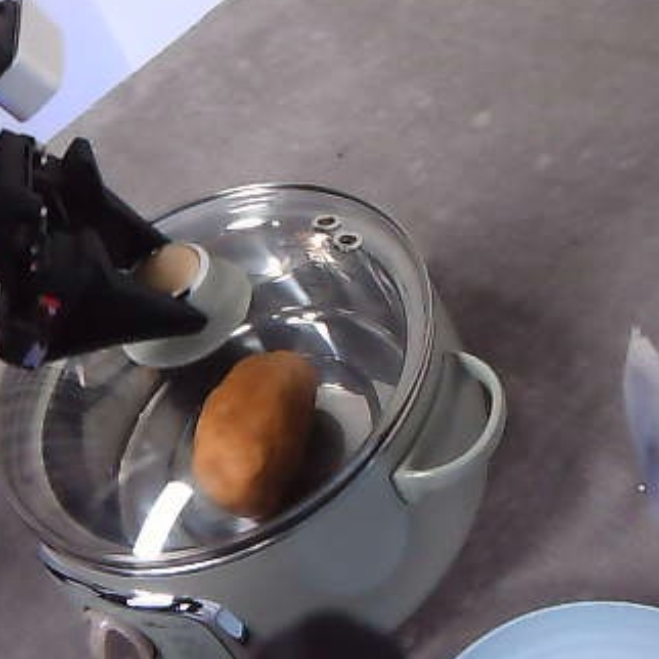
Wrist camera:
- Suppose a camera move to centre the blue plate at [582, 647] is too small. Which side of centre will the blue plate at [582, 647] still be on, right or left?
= right
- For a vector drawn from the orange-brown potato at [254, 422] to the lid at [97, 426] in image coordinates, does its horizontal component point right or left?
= left
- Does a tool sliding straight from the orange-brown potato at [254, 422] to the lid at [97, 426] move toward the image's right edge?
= no
